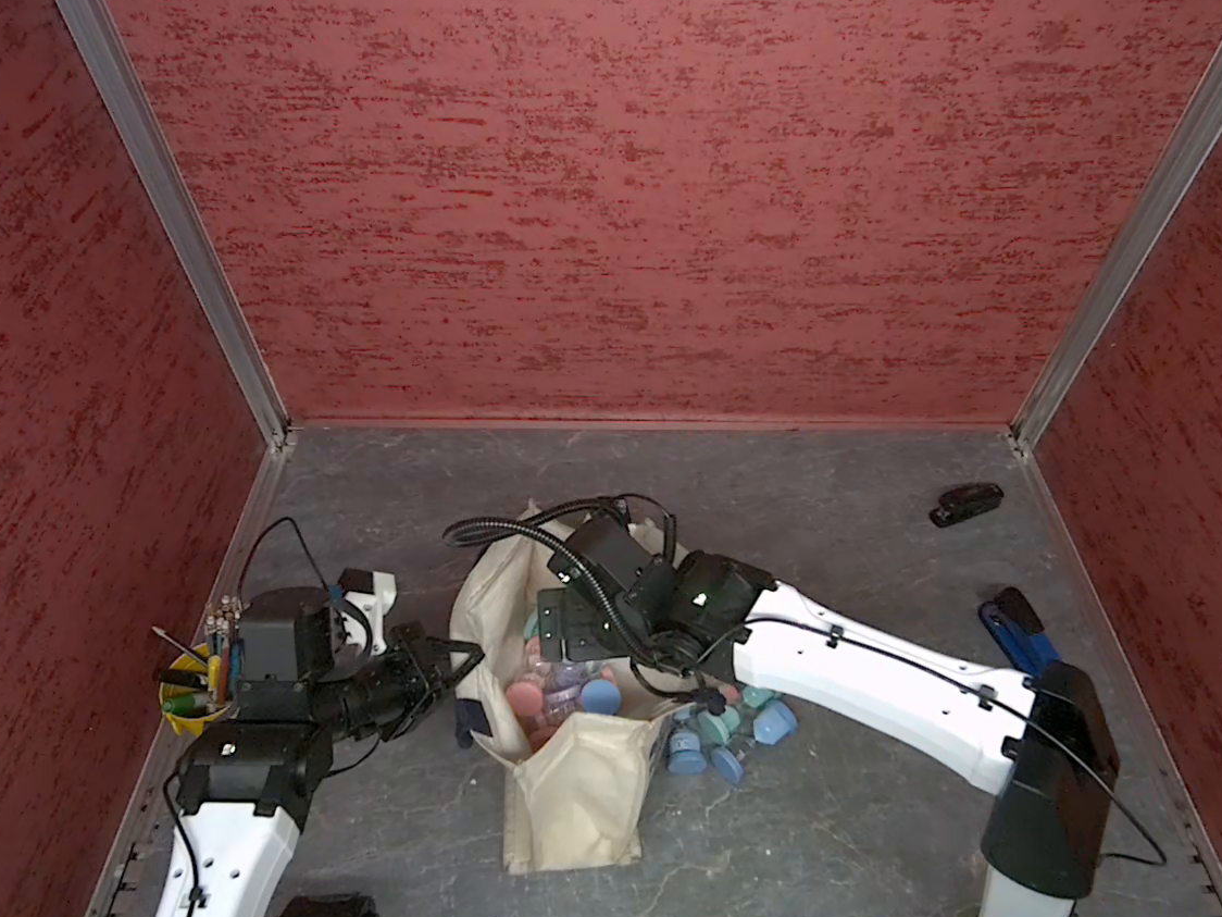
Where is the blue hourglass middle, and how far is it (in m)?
(775, 721), 0.901 m
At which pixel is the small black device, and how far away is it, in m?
(958, 504), 1.100 m
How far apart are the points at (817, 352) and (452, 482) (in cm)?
56.9
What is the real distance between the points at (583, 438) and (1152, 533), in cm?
77.5
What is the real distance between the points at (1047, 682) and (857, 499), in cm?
68.5
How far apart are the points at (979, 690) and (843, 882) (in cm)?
44.9
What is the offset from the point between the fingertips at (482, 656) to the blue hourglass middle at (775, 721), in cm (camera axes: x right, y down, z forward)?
31.0, 10.5, 15.1
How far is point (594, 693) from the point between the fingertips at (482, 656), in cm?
15.1
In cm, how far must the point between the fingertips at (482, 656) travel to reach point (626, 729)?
15.9
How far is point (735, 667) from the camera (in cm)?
55.0
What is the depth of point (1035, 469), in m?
1.252
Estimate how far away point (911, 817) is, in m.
0.868
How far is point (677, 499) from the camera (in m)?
1.142
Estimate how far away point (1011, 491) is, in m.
1.178
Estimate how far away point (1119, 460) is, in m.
1.058
